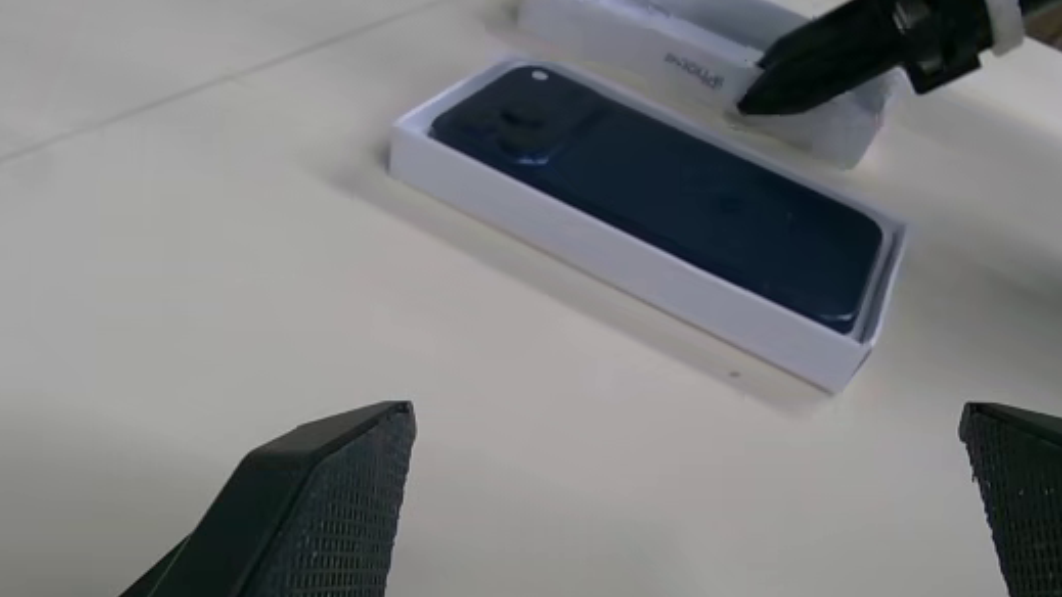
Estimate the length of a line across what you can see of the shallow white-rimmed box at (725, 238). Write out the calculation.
Real size ≈ 16.8 cm
Opposite edges: (438, 96), (883, 316)
Size in pixels = √((883 − 438)² + (316 − 96)²) = 496 px
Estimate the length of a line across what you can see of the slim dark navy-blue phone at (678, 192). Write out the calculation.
Real size ≈ 15.3 cm
Opposite edges: (471, 96), (870, 282)
Size in pixels = √((870 − 471)² + (282 − 96)²) = 440 px
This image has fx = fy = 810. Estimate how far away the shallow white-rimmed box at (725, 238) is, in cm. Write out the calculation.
Depth = focal length × real size ÷ size in pixels = 810 × 16.8 ÷ 496 = 27.4 cm
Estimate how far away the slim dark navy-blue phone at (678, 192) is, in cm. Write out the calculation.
Depth = focal length × real size ÷ size in pixels = 810 × 15.3 ÷ 440 = 28.2 cm
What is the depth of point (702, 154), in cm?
30.3
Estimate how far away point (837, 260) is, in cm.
27.5
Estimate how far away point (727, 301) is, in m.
0.250
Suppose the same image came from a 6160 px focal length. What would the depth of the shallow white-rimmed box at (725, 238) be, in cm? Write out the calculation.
Depth = focal length × real size ÷ size in pixels = 6160 × 16.8 ÷ 496 = 208.6 cm
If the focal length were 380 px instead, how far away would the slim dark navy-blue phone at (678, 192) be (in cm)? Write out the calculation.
Depth = focal length × real size ÷ size in pixels = 380 × 15.3 ÷ 440 = 13.2 cm
